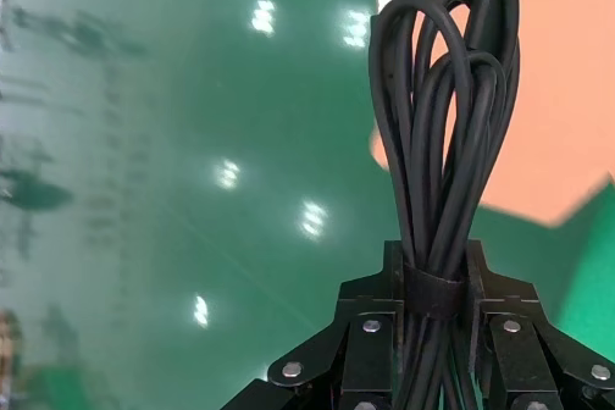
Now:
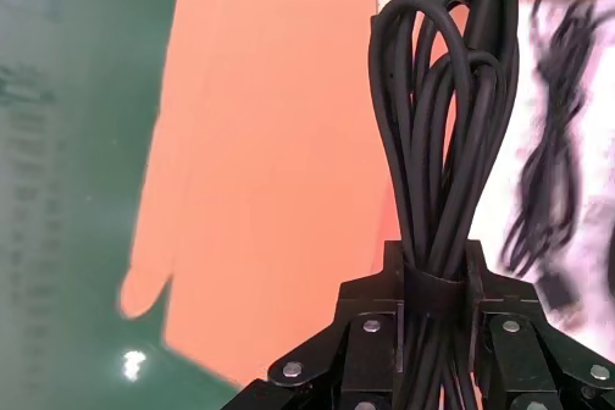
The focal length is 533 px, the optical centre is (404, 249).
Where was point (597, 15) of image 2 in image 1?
out of view
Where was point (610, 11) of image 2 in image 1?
out of view
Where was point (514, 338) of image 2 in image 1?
on the gripper
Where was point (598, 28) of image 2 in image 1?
out of view
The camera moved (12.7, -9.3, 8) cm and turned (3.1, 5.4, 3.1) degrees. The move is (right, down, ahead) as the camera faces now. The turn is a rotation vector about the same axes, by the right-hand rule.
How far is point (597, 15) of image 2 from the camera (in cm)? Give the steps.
Same point in image 1: out of view, so can't triangulate
Depth by eye ≈ 24.6 cm
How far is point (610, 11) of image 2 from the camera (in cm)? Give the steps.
Same point in image 1: out of view, so can't triangulate
Depth by eye ≈ 24.2 cm
